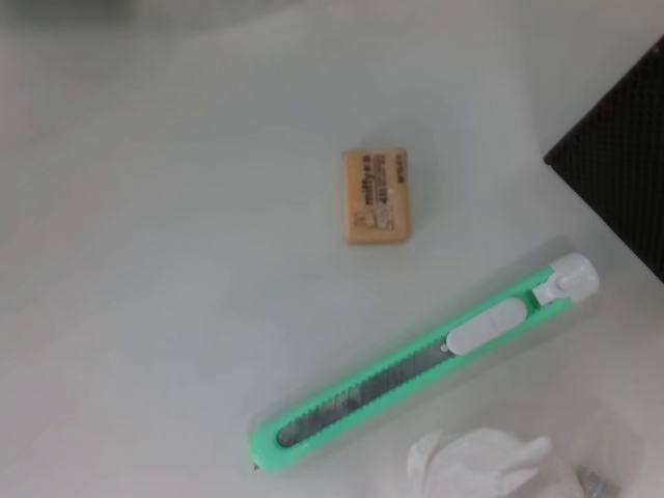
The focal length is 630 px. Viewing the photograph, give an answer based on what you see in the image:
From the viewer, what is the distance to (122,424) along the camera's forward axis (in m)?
0.211

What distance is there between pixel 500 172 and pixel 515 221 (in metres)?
0.018

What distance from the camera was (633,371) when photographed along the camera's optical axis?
0.213 meters

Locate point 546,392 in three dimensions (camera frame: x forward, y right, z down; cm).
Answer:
(21.2, 6.9, 4.8)

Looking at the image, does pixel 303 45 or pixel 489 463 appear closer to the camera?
pixel 489 463

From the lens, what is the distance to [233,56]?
9.21 inches

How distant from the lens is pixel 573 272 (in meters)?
0.207

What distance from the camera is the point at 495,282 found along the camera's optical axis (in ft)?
0.717

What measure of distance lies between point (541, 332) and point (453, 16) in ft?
0.396

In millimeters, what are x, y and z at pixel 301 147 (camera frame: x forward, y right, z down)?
(227, -14, -37)

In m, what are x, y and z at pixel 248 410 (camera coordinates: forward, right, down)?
(0.211, -0.030, 0.054)

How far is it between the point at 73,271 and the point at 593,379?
182 mm

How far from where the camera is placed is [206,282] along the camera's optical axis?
21.9cm

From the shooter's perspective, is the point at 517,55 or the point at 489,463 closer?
the point at 489,463

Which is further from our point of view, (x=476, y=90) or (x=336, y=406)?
(x=476, y=90)

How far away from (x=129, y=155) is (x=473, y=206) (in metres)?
0.125

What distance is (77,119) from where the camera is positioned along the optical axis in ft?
0.754

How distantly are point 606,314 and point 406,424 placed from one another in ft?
0.256

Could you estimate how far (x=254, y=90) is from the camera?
232mm

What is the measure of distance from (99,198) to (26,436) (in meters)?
0.083

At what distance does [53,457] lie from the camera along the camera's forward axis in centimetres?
20.9
